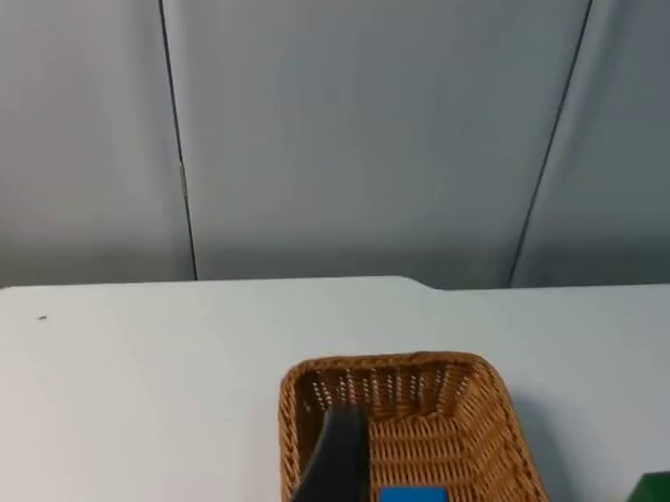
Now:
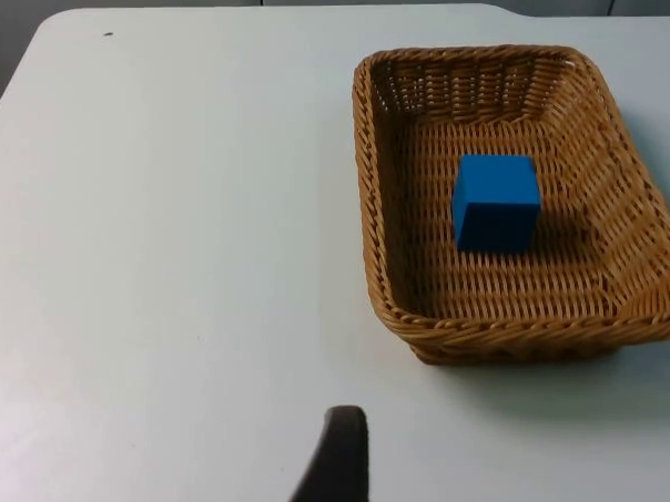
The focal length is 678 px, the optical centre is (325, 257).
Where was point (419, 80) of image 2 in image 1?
[341, 383]
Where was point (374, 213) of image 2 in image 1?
out of view
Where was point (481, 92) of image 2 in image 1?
[398, 391]
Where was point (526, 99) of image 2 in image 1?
[439, 397]
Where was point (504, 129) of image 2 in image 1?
[420, 426]
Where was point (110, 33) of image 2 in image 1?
[43, 317]
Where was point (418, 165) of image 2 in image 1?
hidden
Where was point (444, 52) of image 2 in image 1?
[362, 362]
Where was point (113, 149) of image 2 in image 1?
[42, 460]
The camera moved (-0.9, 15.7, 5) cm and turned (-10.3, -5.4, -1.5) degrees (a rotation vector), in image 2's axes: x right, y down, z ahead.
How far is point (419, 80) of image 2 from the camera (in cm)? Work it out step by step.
In image 1: (341, 383)
Lens distortion: small
With the camera's turn undone = (341, 383) rotated by (10.3, 5.4, 1.5) degrees = (403, 261)
Parallax in y = 261 - 80 = 181 px
Pixels from centre = 261 - 257 = 4 px
Depth = (focal length · move down - pixels from centre · move ahead) / parallax = (678 · 15.7 - 4 · 5) / 181 = (10644.6 - 20) / 181 = 10624.6 / 181 = 58.7 cm
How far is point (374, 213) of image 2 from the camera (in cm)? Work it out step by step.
In image 1: out of view, so can't triangulate
Estimated depth ≈ 46.0 cm
